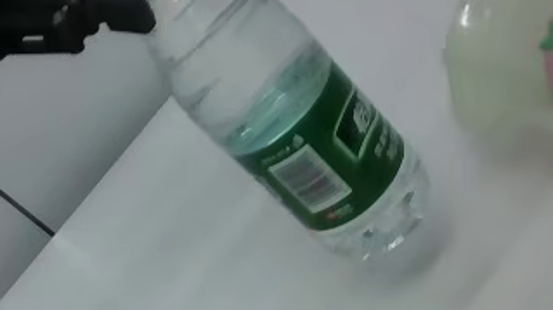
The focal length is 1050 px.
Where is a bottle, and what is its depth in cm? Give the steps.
Pixel: (248, 73)
Edges: (211, 136), (311, 37)
Apparent size = √((311 - 211)² + (136 - 37)²) = 141 px
True size ≈ 5.9 cm
Depth = focal length · true size / apparent size = 1050 · 5.9 / 141 = 43.9 cm
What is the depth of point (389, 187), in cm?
46.7
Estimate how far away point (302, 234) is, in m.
0.62
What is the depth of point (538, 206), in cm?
49.2
